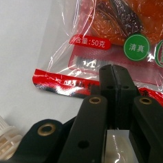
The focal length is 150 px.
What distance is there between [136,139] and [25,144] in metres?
0.050

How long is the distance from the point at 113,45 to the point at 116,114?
58mm

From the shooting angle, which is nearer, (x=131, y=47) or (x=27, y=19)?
(x=131, y=47)

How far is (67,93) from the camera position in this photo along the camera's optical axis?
0.371ft

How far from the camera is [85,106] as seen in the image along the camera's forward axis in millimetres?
70

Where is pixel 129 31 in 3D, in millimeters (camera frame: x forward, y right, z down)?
(110, 36, -38)

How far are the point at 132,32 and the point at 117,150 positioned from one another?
0.084 meters

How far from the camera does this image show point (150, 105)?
0.066 m

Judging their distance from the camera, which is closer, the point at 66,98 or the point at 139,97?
the point at 139,97

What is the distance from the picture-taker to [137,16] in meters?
0.109

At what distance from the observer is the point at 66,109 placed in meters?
0.112

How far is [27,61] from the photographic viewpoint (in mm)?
129

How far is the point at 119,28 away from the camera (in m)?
0.111

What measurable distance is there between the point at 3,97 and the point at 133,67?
0.330 feet

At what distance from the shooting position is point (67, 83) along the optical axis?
0.115 meters

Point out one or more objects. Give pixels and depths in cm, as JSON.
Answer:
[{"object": "snack pouch", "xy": [121, 40], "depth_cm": 11.2}]

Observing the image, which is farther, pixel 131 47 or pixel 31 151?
pixel 131 47

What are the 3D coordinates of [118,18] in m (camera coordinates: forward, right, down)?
(0.111, 0.029, -0.048)
